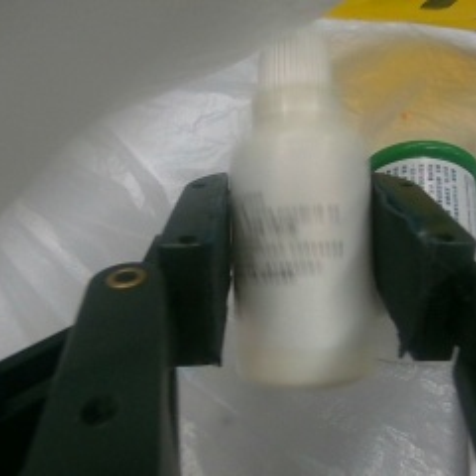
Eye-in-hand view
Estimate the camera's range to the small white bottle at (x=300, y=173). In millimetres, please.

91 millimetres

How wide is the small white bottle at (x=300, y=173), for grasping purposes? In millimetres, please.

31 millimetres

wondering how long the small white bottle at (x=300, y=173) is
In millimetres, please.

84 millimetres

